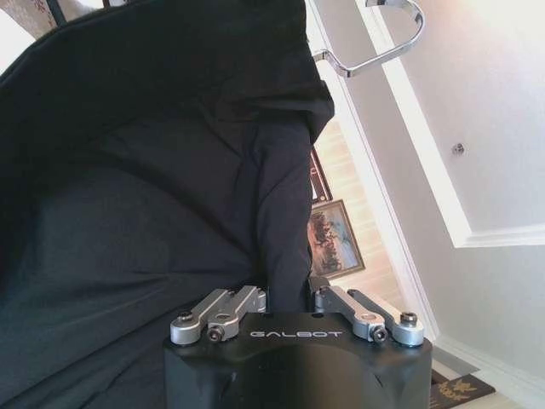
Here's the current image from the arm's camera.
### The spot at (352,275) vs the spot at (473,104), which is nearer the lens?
The spot at (473,104)

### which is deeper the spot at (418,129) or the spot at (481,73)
The spot at (418,129)

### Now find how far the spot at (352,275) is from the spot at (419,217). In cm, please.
97cm

